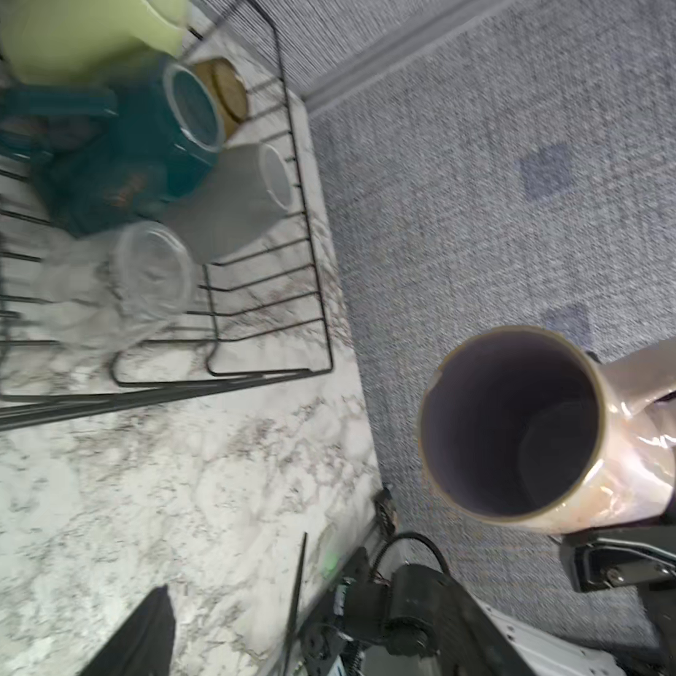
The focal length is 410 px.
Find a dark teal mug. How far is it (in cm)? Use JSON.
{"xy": [120, 145], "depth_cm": 23.5}
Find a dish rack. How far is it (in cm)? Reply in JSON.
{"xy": [258, 299], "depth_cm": 52.0}
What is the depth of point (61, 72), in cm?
26.3
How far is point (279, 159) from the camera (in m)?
0.358
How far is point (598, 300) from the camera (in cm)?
63.6
